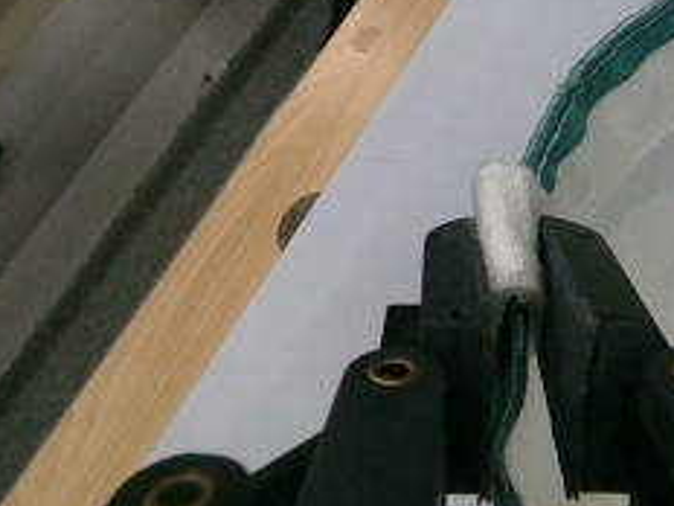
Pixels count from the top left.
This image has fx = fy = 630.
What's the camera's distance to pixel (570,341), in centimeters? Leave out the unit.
7.8
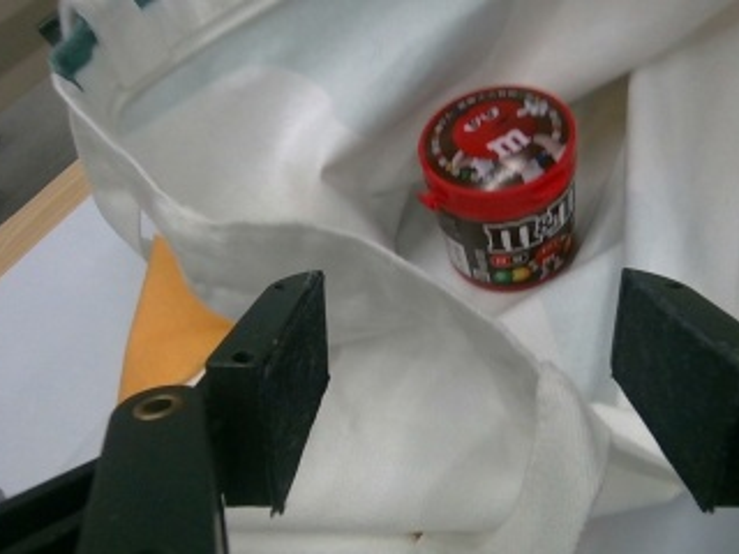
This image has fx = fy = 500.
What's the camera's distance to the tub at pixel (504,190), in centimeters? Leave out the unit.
18.3
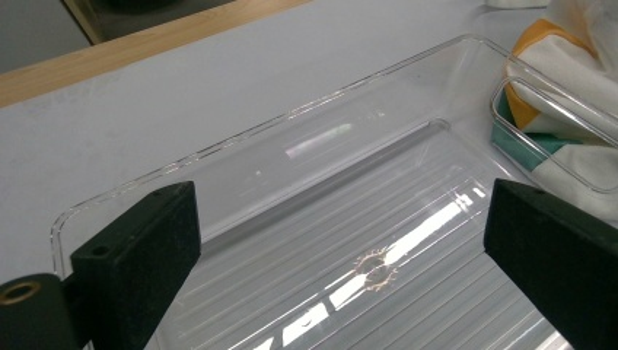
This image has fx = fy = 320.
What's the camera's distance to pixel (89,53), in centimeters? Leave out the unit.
36.6
